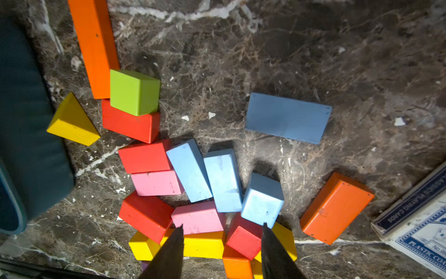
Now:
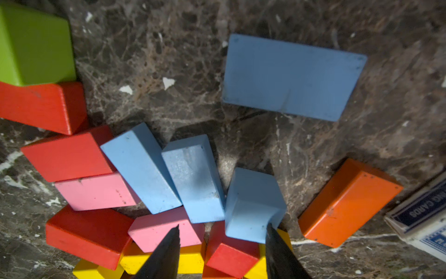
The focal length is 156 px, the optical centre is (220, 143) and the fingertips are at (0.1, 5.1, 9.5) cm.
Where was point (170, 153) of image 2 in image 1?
[208, 159]
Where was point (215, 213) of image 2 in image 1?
[235, 206]
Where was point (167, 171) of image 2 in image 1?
[206, 171]
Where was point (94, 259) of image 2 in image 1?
[147, 232]
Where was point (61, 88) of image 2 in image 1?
[151, 116]
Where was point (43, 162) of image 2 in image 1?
[128, 160]
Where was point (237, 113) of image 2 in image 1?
[254, 136]
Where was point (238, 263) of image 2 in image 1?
[250, 244]
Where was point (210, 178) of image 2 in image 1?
[234, 179]
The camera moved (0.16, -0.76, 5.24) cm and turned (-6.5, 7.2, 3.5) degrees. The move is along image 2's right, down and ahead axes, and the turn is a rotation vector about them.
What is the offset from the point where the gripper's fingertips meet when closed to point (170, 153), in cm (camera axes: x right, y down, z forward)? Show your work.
Match in image 1: (208, 159)
Lens distortion: small
Corrected for the turn = (208, 159) rotated by (6.5, -7.2, -3.5) degrees = (189, 143)
Disparity in x = 189 - 170 = 19 px
Pixels from centre = 189 - 220 = -31 px
Depth = (focal length × move right - pixels from centre × move ahead) / disparity = (156 × 0.16 - (-31) × 5.24) / 19 = (24.96 - (-162.44)) / 19 = 187.4 / 19 = 9.9 cm
Right of the camera = (x - centre x) × depth / focal length = (170 - 220) × 9.9 / 156 = -3.2 cm
Down from the camera = (y - centre y) × depth / focal length = (153 - 143) × 9.9 / 156 = 0.6 cm
From the fingertips = (right, down, depth) - fingertips = (-3.2, 0.6, 9.9) - (0.1, 5.1, 9.5) = (-3.3, -4.5, 0.4) cm
Would closing now pinch that exact spot? no
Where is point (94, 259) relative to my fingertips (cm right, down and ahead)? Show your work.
Match in image 1: (147, 232)
Lens distortion: small
Corrected for the turn = (147, 232) rotated by (6.5, -7.2, -3.5) degrees = (132, 220)
Disparity in y = 220 - 259 = -39 px
Pixels from centre = 220 - 143 = 77 px
Depth = (focal length × move down - pixels from centre × move ahead) / disparity = (156 × (-0.76) - 77 × 5.24) / (-39) = (-118.56 - 403.48) / (-39) = -522.04 / (-39) = 13.4 cm
Right of the camera ≈ -10.9 cm
Down from the camera ≈ 9.3 cm
From the fingertips = (right, down, depth) - fingertips = (-10.9, 9.3, 13.4) - (0.1, 5.1, 9.5) = (-11.0, 4.2, 3.9) cm
Would closing now pinch that exact spot? no
